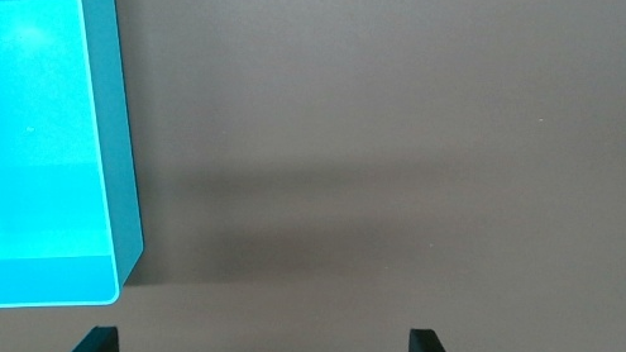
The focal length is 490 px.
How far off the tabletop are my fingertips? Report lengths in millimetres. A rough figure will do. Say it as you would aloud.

Three hundred eighty-six millimetres

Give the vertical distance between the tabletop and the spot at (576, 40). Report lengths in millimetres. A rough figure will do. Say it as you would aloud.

Zero millimetres

